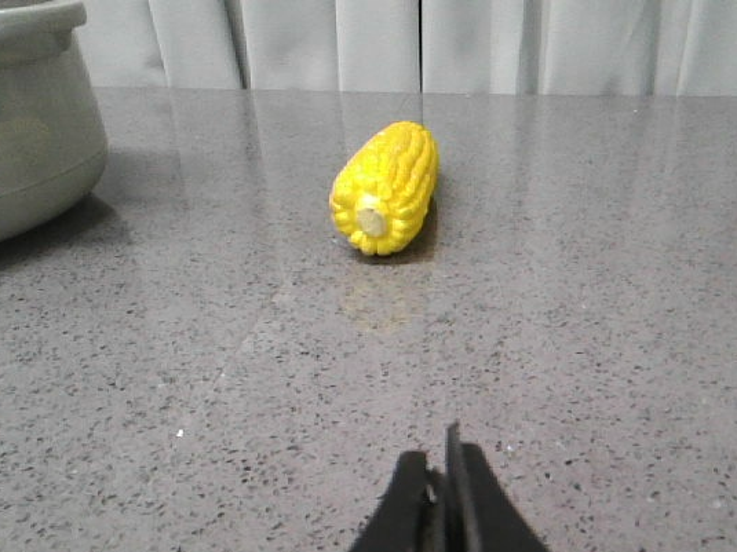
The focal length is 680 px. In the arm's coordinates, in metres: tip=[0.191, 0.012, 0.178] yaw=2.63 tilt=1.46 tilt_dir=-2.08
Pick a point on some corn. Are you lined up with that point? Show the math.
Corn: pixel (386, 187)
Where the gripper would land if lowered vertically: below the picture
Offset right in the picture ≈ -0.027 m
Offset up in the picture ≈ 0.246 m
Picture right, in the arm's axes = (cos(yaw), sin(yaw)) = (cos(2.63), sin(2.63)) = (-0.872, 0.490)
Picture up, in the arm's axes = (-sin(yaw), cos(yaw)) = (-0.490, -0.872)
Move = offset right × picture right + offset up × picture up = -0.027 × (-0.872, 0.490) + 0.246 × (-0.490, -0.872) = (-0.097, -0.228) m
Goal = tip + move = (0.191, 0.012) + (-0.097, -0.228) = (0.094, -0.216) m
Distance to move = √((-0.097)² + (-0.228)²) = 0.248 m
Lined up (within 0.02 m)? 0.248 ≥ 0.02, so no
